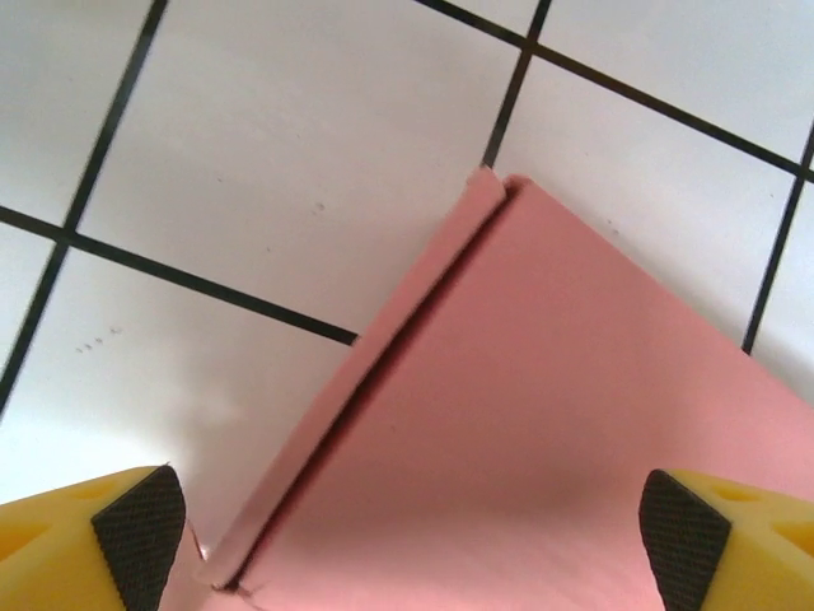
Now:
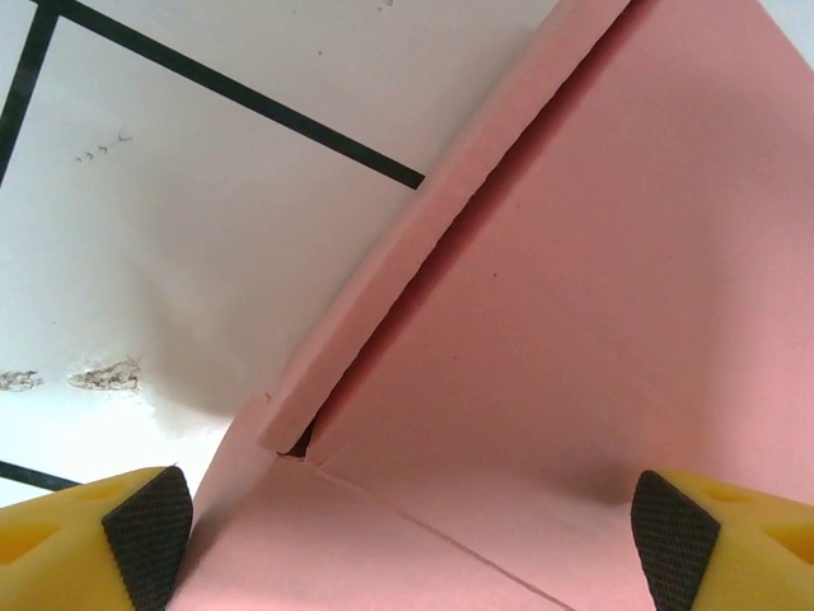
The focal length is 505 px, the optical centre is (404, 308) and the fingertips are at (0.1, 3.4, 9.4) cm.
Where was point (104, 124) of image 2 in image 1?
[100, 322]
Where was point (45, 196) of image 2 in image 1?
[51, 381]
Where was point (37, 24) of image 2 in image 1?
[53, 255]
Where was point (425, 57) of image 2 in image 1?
[353, 244]
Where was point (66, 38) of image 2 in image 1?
[74, 262]
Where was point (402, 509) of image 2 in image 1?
out of view
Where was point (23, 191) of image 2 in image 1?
[35, 377]
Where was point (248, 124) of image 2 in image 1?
[211, 309]
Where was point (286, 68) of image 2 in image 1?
[242, 263]
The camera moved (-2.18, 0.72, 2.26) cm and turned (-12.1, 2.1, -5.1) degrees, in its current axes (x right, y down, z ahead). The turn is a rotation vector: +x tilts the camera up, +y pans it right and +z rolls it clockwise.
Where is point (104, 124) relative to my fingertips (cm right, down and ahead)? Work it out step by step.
In image 1: (100, 322)
Lens distortion: small
With the camera's turn undone = (100, 322) rotated by (12.1, -2.1, 5.1) degrees = (72, 184)
Disparity in y = 184 - 124 = 60 px
Pixels from centre = 184 - 308 = -124 px
Depth = (focal length * move down - pixels from centre * move ahead) / disparity = (505 * 0.72 - (-124) * 2.26) / 60 = (363.6 - (-280.24)) / 60 = 643.84 / 60 = 10.7 cm
Right of the camera = (x - centre x) * depth / focal length = (104 - 404) * 10.7 / 505 = -6.4 cm
Down from the camera = (y - centre y) * depth / focal length = (124 - 308) * 10.7 / 505 = -3.9 cm
From the fingertips = (right, down, depth) - fingertips = (-6.4, -3.9, 10.7) - (0.1, 3.4, 9.4) = (-6.5, -7.3, 1.3) cm
Is that point where the fingertips would close? no
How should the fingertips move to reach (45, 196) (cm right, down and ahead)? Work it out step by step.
In image 1: (51, 381)
Lens distortion: small
With the camera's turn undone = (51, 381) rotated by (12.1, -2.1, 5.1) degrees = (23, 241)
Disparity in y = 241 - 196 = 45 px
Pixels from centre = 241 - 308 = -67 px
Depth = (focal length * move down - pixels from centre * move ahead) / disparity = (505 * 0.72 - (-67) * 2.26) / 45 = (363.6 - (-151.42)) / 45 = 515.02 / 45 = 11.4 cm
Right of the camera = (x - centre x) * depth / focal length = (45 - 404) * 11.4 / 505 = -8.1 cm
Down from the camera = (y - centre y) * depth / focal length = (196 - 308) * 11.4 / 505 = -2.5 cm
From the fingertips = (right, down, depth) - fingertips = (-8.1, -2.5, 11.4) - (0.1, 3.4, 9.4) = (-8.2, -5.9, 2.0) cm
Is that point where the fingertips would close? no
